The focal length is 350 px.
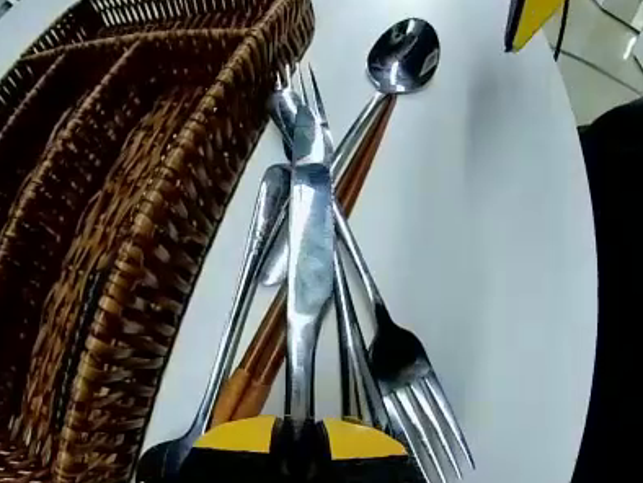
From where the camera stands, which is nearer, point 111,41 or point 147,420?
point 147,420

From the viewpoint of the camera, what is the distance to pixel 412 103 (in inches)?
7.58

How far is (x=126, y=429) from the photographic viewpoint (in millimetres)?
111

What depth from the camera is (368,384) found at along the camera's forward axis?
132 millimetres

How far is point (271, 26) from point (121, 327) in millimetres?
163

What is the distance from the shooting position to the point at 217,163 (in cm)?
15.0

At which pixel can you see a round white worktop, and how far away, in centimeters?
(482, 172), 17.2 centimeters

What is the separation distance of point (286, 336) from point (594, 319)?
6.23 inches

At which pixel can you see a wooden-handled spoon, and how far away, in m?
[402,56], 0.192 m

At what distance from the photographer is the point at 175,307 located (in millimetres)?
140

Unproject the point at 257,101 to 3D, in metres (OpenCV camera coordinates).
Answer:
(-0.034, -0.074, 0.172)

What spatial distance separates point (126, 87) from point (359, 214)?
158 millimetres

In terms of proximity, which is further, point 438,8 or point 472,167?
point 438,8

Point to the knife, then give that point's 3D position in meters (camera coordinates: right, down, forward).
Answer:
(309, 265), at (-0.005, 0.010, 0.144)

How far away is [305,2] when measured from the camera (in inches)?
7.63

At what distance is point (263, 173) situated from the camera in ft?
0.573

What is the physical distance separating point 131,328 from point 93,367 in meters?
0.022

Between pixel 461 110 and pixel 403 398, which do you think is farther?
pixel 461 110

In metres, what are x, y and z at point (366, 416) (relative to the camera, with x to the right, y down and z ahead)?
(0.019, 0.071, 0.127)

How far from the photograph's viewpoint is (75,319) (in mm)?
142

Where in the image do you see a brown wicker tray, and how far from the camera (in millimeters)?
[74,235], 158 millimeters
